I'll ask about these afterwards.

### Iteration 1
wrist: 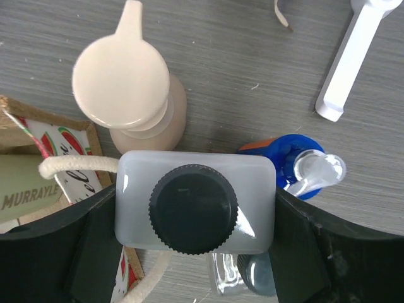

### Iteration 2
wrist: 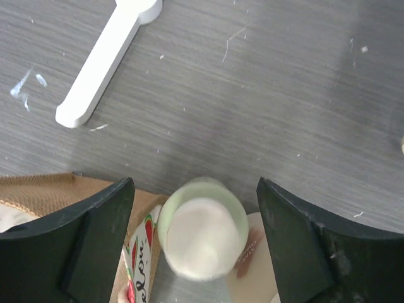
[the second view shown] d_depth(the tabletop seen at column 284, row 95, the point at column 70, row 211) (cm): 22.0
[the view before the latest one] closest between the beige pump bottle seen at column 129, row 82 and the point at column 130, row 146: beige pump bottle seen at column 129, row 82
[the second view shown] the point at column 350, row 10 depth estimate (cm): 31.9
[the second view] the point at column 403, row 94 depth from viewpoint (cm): 30.9
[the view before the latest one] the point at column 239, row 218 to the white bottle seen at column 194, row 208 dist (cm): 2.6
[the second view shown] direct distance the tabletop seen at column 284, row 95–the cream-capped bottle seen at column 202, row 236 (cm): 23.7
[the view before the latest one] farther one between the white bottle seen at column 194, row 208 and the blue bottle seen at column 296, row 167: blue bottle
